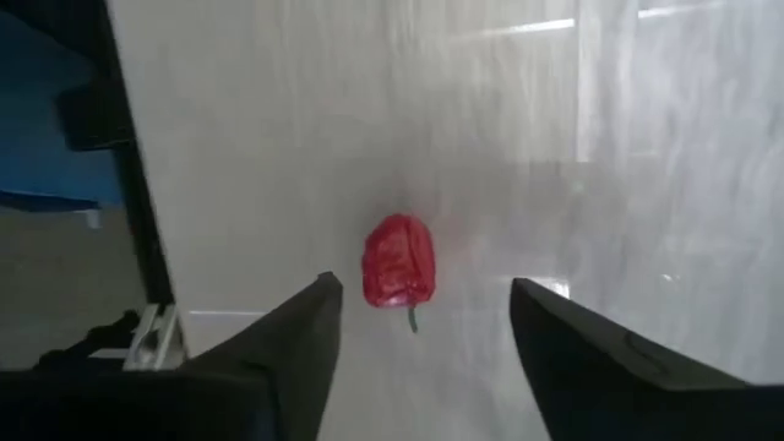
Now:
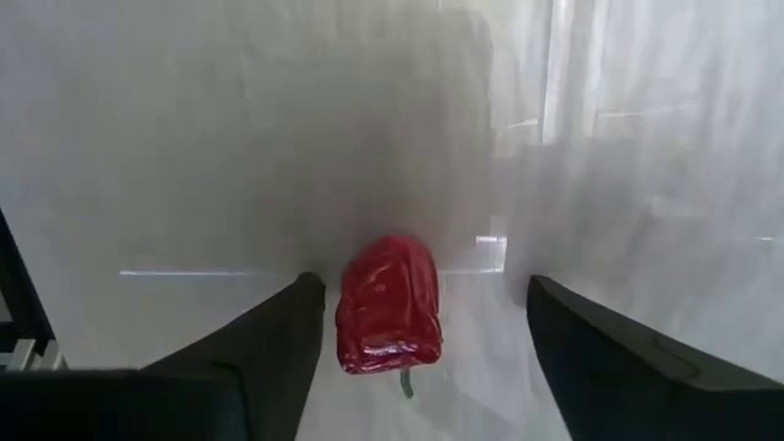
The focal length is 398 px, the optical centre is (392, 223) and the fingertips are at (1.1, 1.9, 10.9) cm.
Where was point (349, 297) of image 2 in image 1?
[371, 251]
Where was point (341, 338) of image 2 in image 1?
[365, 278]
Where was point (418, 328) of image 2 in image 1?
[418, 272]
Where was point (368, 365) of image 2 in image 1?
[384, 298]
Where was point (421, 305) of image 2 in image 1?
[416, 257]
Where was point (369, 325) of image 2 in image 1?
[384, 269]
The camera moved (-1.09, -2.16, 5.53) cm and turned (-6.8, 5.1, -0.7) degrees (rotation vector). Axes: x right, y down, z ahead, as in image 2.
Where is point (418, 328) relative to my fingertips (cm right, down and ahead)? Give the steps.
Match in image 1: (418, 272)
Lens distortion: small
With the camera's turn undone = (418, 272) rotated by (6.8, -5.1, 0.7) degrees = (382, 225)
Shift in y = 225 - 328 = -103 px
Pixels from centre = 225 - 223 = 2 px
Depth = (focal length * move down - pixels from centre * move ahead) / shift = (398 * (-2.16) - 2 * 5.53) / (-103) = (-859.68 - 11.06) / (-103) = -870.74 / (-103) = 8.5 cm
Right of the camera = (x - centre x) * depth / focal length = (418 - 392) * 8.5 / 398 = 0.6 cm
Down from the camera = (y - centre y) * depth / focal length = (328 - 223) * 8.5 / 398 = 2.2 cm
From the fingertips = (right, down, depth) - fingertips = (0.6, 2.2, 8.5) - (1.1, 1.9, 10.9) = (-0.5, 0.3, -2.4) cm
Would closing now pinch that exact spot? yes
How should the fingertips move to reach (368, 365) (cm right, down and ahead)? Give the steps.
Match in image 1: (384, 298)
Lens distortion: small
With the camera's turn undone = (384, 298) rotated by (6.8, -5.1, 0.7) degrees = (348, 250)
Shift in y = 250 - 365 = -115 px
Pixels from centre = 250 - 223 = 27 px
Depth = (focal length * move down - pixels from centre * move ahead) / shift = (398 * (-2.16) - 27 * 5.53) / (-115) = (-859.68 - 149.31) / (-115) = -1008.99 / (-115) = 8.8 cm
Right of the camera = (x - centre x) * depth / focal length = (368 - 392) * 8.8 / 398 = -0.5 cm
Down from the camera = (y - centre y) * depth / focal length = (365 - 223) * 8.8 / 398 = 3.1 cm
From the fingertips = (right, down, depth) - fingertips = (-0.5, 3.1, 8.8) - (1.1, 1.9, 10.9) = (-1.6, 1.2, -2.1) cm
Would closing now pinch that exact spot? yes
